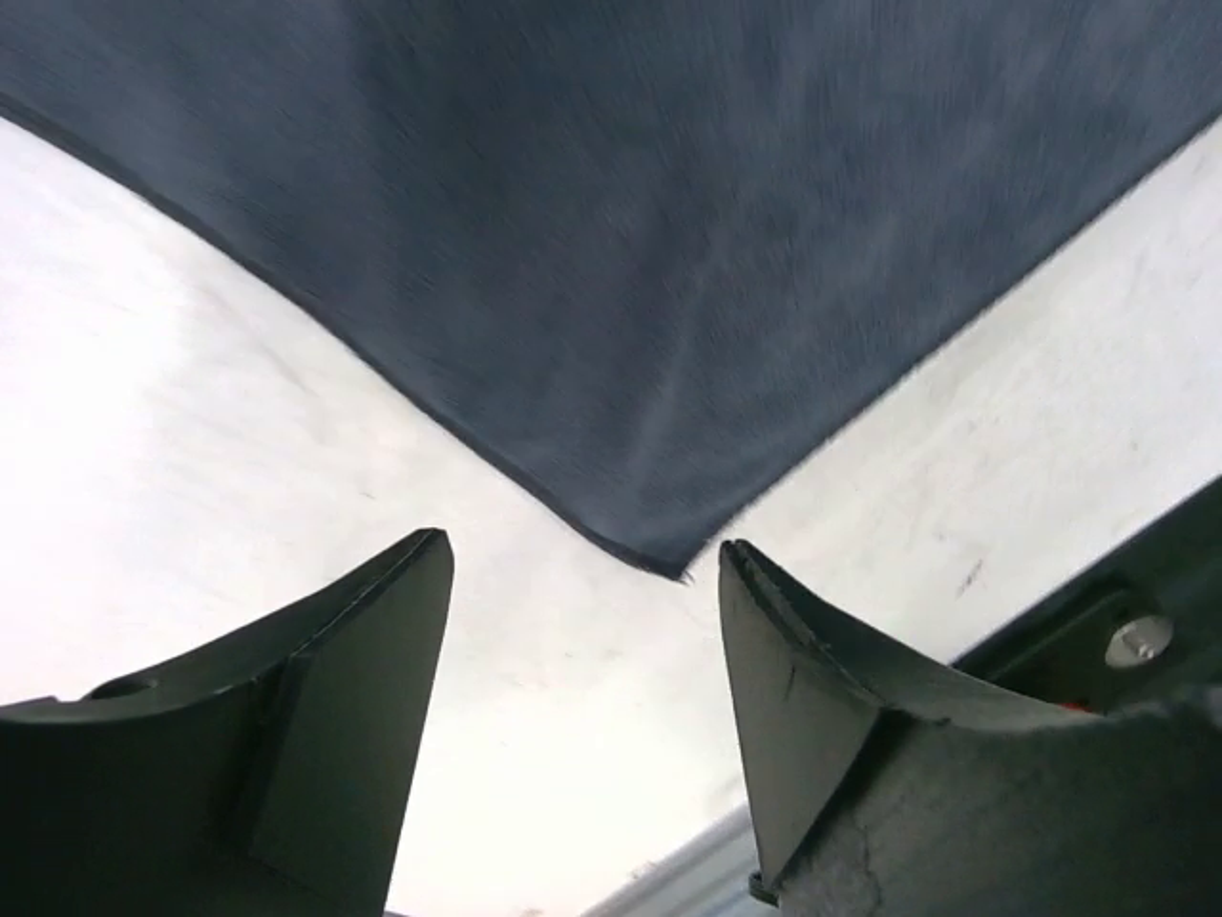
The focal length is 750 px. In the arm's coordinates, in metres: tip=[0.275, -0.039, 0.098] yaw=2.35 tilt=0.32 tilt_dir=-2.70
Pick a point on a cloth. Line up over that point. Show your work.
Cloth: pixel (642, 239)
Where the gripper would land: (562, 372)
Gap right in the image ~ 0.022 m
Gap up in the image ~ 0.038 m
Image right, in the arm's axes = (cos(yaw), sin(yaw)) = (cos(2.35), sin(2.35)) = (-0.703, 0.711)
Image up, in the arm's axes = (-sin(yaw), cos(yaw)) = (-0.711, -0.703)
Move = gap right * image right + gap up * image up = 0.022 * (-0.703, 0.711) + 0.038 * (-0.711, -0.703) = (-0.042, -0.011) m
New position = tip + move = (0.275, -0.039) + (-0.042, -0.011) = (0.233, -0.050) m
Length of the move = sqrt((-0.042)**2 + (-0.011)**2) = 0.043 m
Lined up before moving (within 0.02 m)? 0.043 >= 0.02, so no
